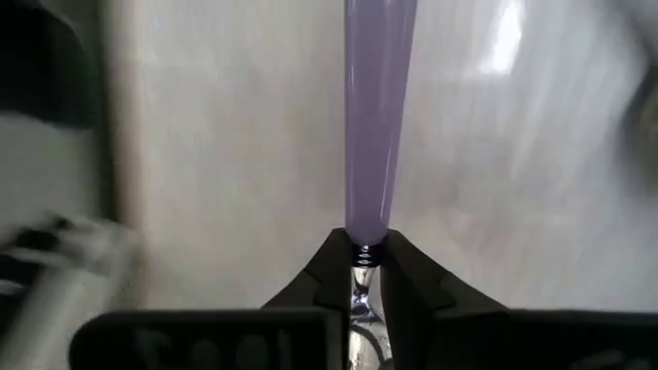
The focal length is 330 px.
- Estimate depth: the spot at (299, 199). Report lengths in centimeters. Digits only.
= 12.7
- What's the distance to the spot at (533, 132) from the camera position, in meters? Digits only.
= 0.115
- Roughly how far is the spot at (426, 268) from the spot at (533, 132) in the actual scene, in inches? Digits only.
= 2.9
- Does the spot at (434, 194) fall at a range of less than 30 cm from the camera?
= Yes.
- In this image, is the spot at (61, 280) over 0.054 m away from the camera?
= Yes.
